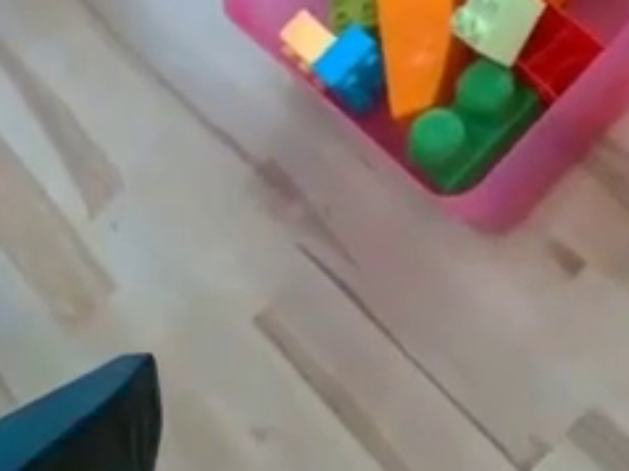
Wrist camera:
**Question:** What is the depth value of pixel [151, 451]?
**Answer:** I'd estimate 10 centimeters.

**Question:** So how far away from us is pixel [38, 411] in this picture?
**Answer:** I'd say 9 centimeters.

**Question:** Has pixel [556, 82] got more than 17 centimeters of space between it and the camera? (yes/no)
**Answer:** Yes

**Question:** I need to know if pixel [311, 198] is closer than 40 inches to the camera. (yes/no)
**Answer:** Yes

